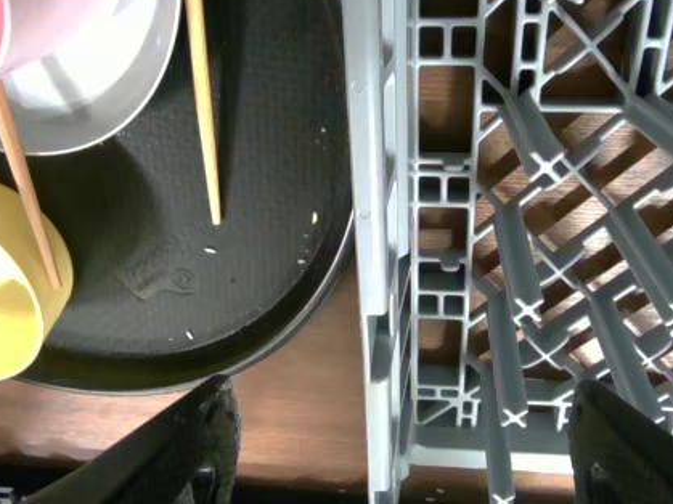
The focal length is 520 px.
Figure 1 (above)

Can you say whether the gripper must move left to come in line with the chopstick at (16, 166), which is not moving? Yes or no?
Yes
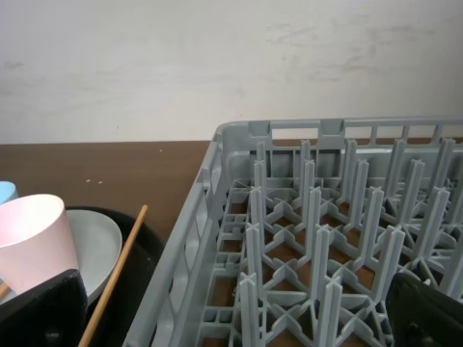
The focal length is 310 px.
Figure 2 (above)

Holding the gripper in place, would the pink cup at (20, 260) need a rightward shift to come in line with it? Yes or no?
Yes
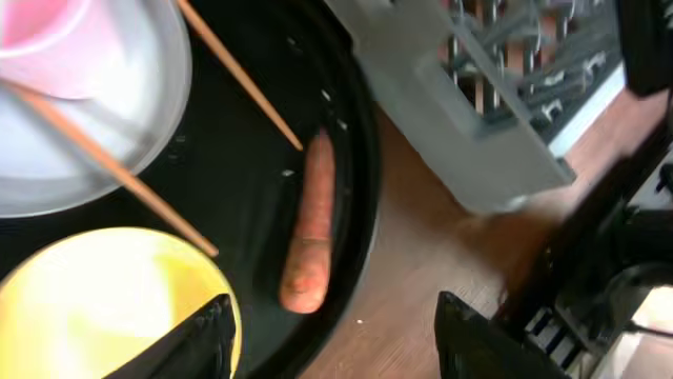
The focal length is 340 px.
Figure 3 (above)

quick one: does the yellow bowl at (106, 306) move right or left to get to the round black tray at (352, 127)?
Right
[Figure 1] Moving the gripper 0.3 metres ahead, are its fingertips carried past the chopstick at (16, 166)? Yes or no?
Yes
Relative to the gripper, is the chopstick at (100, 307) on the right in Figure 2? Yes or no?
No
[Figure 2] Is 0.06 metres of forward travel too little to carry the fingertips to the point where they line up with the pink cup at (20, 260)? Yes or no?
Yes
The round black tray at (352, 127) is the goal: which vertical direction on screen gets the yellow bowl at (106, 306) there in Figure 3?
Up
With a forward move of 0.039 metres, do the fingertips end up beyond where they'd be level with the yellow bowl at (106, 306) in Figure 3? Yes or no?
No
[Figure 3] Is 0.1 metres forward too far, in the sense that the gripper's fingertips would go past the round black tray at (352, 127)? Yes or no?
No
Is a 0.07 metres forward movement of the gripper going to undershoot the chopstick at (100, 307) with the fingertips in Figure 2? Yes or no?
Yes
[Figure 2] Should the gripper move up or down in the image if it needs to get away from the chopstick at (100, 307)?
Up
